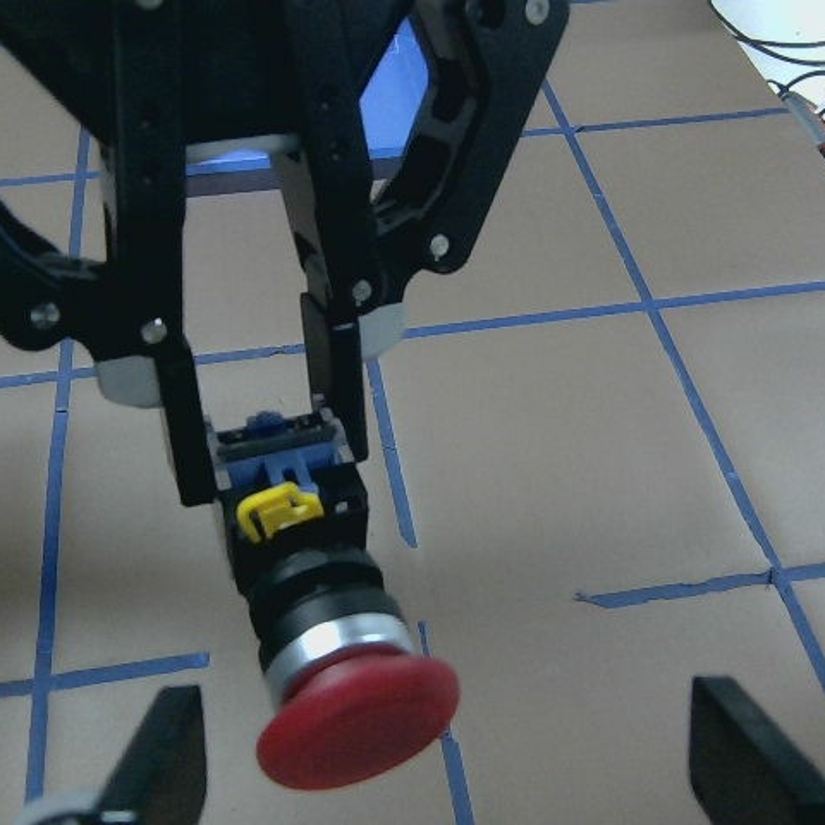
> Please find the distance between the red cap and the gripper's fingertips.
2.0 cm
